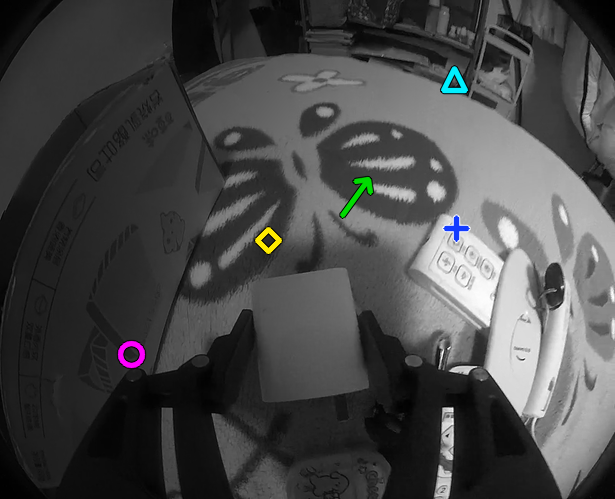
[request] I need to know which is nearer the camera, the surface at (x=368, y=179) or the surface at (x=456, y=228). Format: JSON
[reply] {"value": "surface at (x=456, y=228)"}
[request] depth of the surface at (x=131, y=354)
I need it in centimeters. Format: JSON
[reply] {"value_cm": 10.2}
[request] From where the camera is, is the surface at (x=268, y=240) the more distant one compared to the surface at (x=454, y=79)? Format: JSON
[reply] {"value": false}
